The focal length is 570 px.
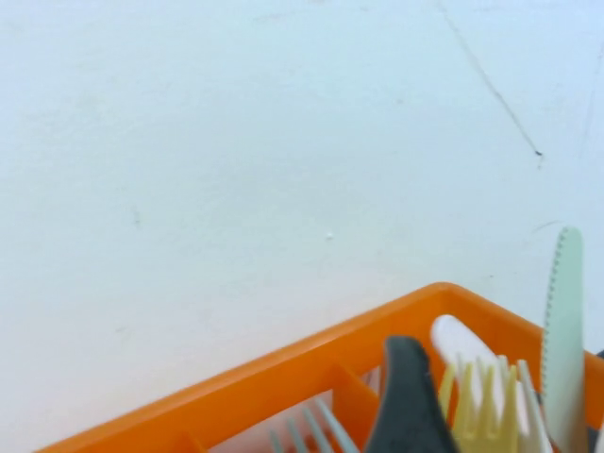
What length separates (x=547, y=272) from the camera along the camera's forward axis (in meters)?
0.332

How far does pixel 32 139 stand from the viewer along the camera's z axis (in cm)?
18.2

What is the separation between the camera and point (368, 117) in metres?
0.243

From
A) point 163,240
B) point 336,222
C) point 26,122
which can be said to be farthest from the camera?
point 336,222

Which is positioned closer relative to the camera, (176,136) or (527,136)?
(176,136)

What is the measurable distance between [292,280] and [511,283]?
5.51 inches

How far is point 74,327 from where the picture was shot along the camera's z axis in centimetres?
20.3

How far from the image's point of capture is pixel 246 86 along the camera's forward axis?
0.213 m

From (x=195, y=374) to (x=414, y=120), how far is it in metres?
0.142

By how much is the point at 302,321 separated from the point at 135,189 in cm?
9.3

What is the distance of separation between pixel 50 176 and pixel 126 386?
0.270 ft

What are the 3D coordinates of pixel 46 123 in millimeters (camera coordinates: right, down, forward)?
(-80, -35, 183)

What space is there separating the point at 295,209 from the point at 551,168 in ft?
0.524

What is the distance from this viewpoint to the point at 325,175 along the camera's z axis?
23.9cm

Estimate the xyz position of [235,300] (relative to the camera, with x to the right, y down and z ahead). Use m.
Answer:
(-0.025, 0.027, 0.228)

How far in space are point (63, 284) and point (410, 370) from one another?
0.143m

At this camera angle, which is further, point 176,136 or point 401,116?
point 401,116

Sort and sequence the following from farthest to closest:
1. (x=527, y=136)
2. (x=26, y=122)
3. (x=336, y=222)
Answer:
(x=527, y=136), (x=336, y=222), (x=26, y=122)

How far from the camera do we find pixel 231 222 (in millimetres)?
223

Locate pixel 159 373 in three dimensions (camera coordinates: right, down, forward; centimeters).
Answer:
(-5.4, 5.3, 22.0)

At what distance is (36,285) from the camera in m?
0.193

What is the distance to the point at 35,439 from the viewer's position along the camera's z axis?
0.208m

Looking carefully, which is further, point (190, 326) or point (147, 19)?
point (190, 326)
